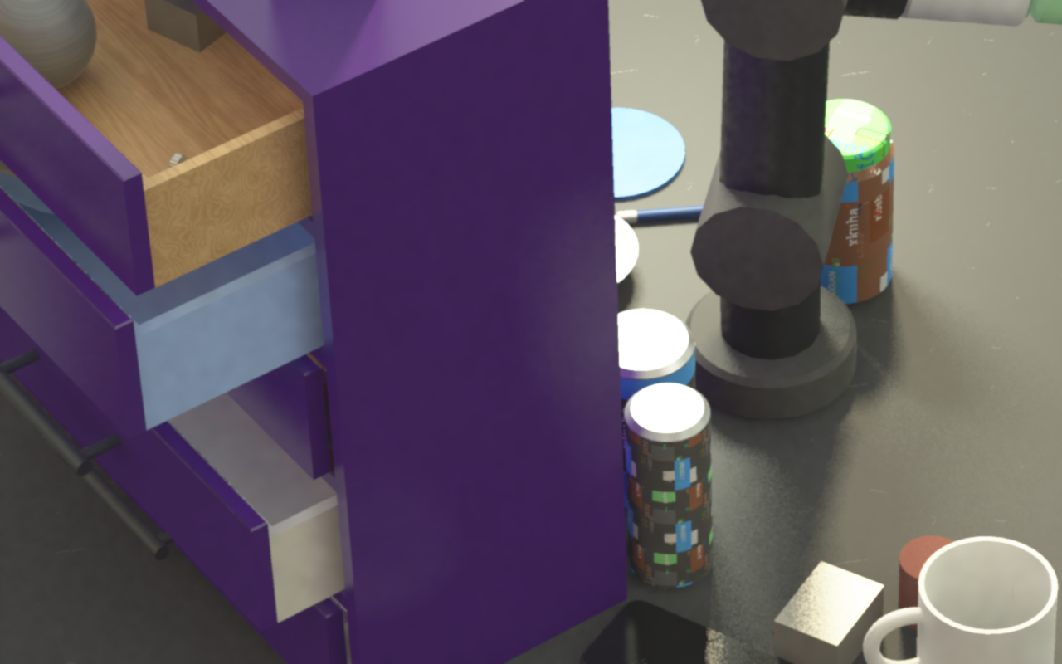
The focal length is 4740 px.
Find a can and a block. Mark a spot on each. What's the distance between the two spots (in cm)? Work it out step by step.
Can: pixel (669, 485), depth ≈ 292.7 cm
Block: pixel (828, 617), depth ≈ 292.1 cm
Gap across the image ≈ 12.7 cm
Depth gap = 292.7 - 292.1 = 0.6 cm
Total distance = √(gap across the image² + depth gap²) = √(12.7² + 0.6²) = 12.7 cm
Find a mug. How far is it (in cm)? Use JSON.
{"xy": [978, 607], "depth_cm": 294.3}
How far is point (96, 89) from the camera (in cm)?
274.2
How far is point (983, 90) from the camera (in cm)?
336.0
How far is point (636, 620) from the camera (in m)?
2.960
